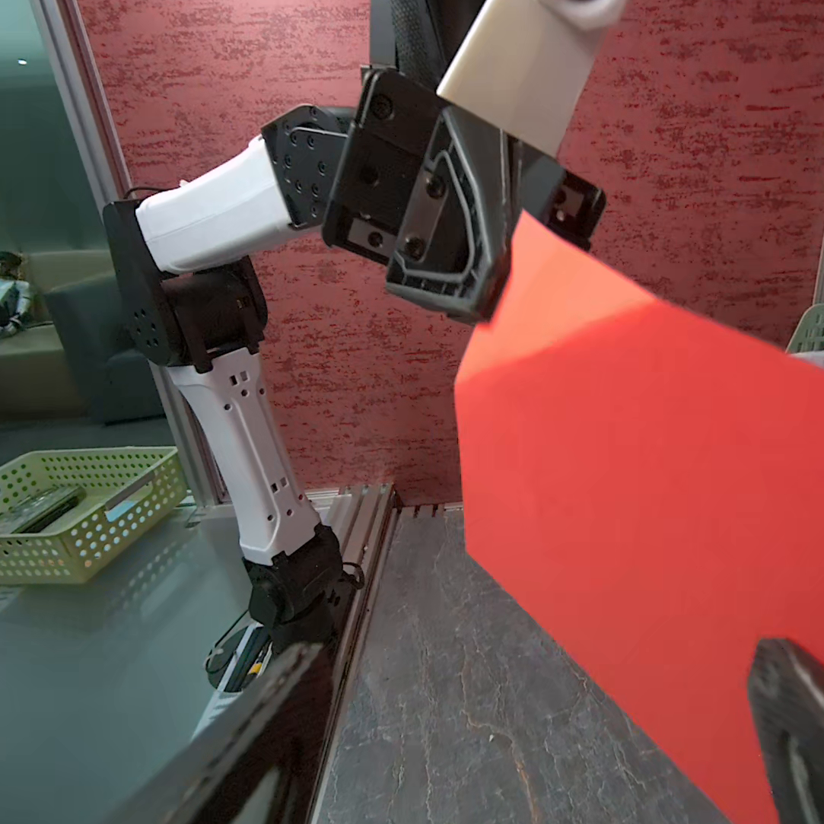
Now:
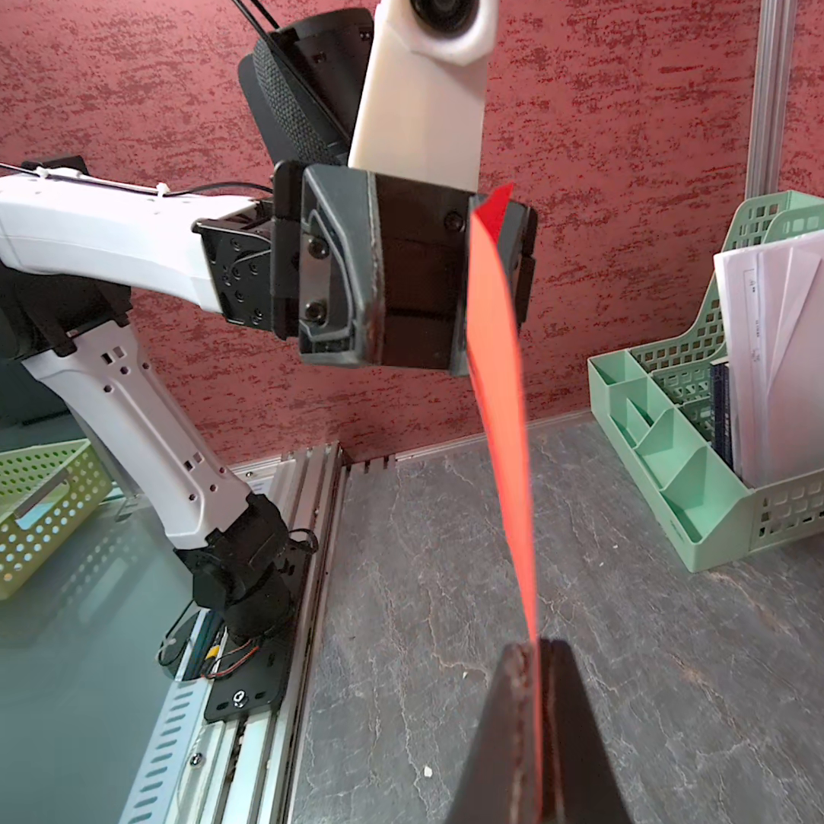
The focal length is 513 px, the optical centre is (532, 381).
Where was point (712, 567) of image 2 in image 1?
hidden
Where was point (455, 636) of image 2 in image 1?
[485, 696]
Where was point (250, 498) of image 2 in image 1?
[318, 528]
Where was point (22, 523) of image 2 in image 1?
[109, 516]
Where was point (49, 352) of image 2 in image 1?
[191, 367]
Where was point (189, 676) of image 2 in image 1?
[230, 688]
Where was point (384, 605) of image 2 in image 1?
[420, 651]
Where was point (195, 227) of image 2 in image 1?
moved
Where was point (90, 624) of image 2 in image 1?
[149, 620]
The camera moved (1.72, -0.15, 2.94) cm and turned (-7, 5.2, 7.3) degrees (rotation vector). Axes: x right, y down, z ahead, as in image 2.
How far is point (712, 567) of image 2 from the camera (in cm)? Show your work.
Same point in image 1: hidden, so can't triangulate
Depth ≈ 56.2 cm
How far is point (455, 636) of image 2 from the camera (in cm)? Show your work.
Same point in image 1: (485, 696)
Lens distortion: small, but non-square pixels can throw off triangulation
Depth ≈ 53.1 cm
